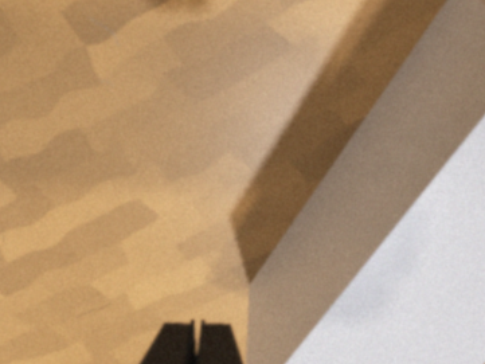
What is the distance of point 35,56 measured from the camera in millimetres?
164

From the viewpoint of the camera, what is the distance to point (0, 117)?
6.87 inches

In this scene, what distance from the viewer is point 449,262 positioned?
0.447 ft

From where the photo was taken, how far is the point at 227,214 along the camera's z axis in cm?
18.9

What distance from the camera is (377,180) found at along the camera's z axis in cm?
14.8

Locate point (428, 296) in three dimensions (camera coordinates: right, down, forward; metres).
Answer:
(0.039, 0.024, 0.142)

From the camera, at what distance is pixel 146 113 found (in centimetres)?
17.2

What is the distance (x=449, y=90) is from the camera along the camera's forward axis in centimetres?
13.3

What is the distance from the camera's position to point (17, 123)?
175 millimetres

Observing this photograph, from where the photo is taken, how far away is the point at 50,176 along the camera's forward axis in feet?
0.605
